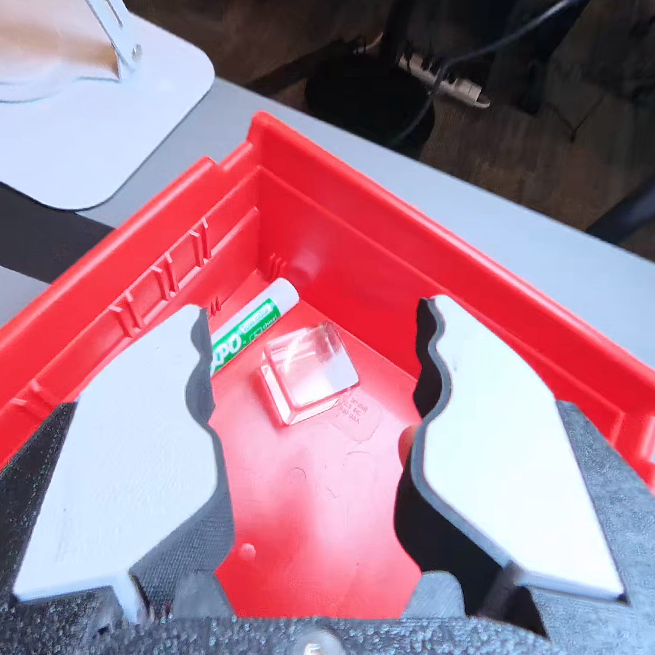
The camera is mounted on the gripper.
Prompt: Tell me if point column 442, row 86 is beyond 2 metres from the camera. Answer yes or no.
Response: no

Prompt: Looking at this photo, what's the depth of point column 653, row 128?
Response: 1.582 metres

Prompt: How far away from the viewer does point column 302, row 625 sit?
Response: 0.051 metres

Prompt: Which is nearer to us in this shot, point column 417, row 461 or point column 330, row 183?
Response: point column 417, row 461

